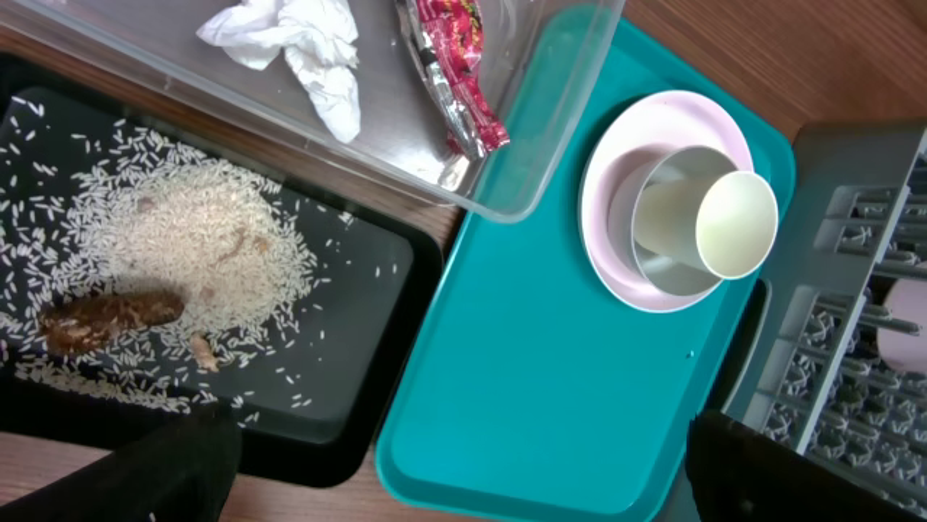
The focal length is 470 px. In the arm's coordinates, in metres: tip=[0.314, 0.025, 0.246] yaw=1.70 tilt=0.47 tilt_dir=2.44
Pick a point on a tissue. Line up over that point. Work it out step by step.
Tissue: pixel (307, 28)
Spot straight below the gripper: (336, 260)
Gap right in the image ≈ -0.017 m
Gap up in the image ≈ 0.132 m
Image right, in the arm's axes = (cos(yaw), sin(yaw)) = (cos(1.70), sin(1.70)) = (-0.129, 0.992)
Image up, in the arm's axes = (-sin(yaw), cos(yaw)) = (-0.992, -0.129)
Move = gap right × image right + gap up × image up = -0.017 × (-0.129, 0.992) + 0.132 × (-0.992, -0.129) = (-0.129, -0.034) m
Goal = tip + move = (0.314, 0.025) + (-0.129, -0.034) = (0.185, -0.009) m
Distance to move = √((-0.129)² + (-0.034)²) = 0.133 m
Lined up already (within 0.02 m)? 0.133 ≥ 0.02, so no
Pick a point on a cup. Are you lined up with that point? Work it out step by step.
Cup: pixel (706, 212)
Spot straight below the gripper: (336, 260)
Gap right in the image ≈ 0.234 m
Gap up in the image ≈ 0.036 m
Image right, in the arm's axes = (cos(yaw), sin(yaw)) = (cos(1.70), sin(1.70)) = (-0.129, 0.992)
Image up, in the arm's axes = (-sin(yaw), cos(yaw)) = (-0.992, -0.129)
Move = gap right × image right + gap up × image up = 0.234 × (-0.129, 0.992) + 0.036 × (-0.992, -0.129) = (-0.066, 0.227) m
Goal = tip + move = (0.314, 0.025) + (-0.066, 0.227) = (0.248, 0.252) m
Distance to move = √((-0.066)² + 0.227²) = 0.236 m
Lined up (within 0.02 m)? 0.236 ≥ 0.02, so no
